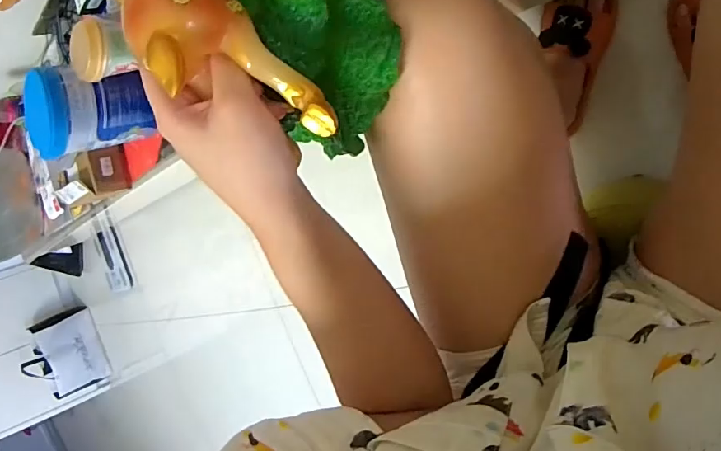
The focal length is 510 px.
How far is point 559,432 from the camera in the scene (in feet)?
0.771

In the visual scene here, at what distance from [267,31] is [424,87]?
108 mm

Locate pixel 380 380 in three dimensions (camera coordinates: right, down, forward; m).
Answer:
(0.015, 0.118, 0.373)

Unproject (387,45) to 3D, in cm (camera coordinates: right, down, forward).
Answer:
(1.7, -11.0, 29.7)

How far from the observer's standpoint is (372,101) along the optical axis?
0.320 metres

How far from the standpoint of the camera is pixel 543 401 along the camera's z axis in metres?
0.314

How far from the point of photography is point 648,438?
0.226 metres

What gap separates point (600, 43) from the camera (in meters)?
0.627

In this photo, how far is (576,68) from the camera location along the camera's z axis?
25.37 inches

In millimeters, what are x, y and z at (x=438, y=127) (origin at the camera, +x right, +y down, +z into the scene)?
(51, -63, 322)

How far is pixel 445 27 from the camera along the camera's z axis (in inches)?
11.98

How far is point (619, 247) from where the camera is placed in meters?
0.482

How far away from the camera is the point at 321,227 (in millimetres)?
308
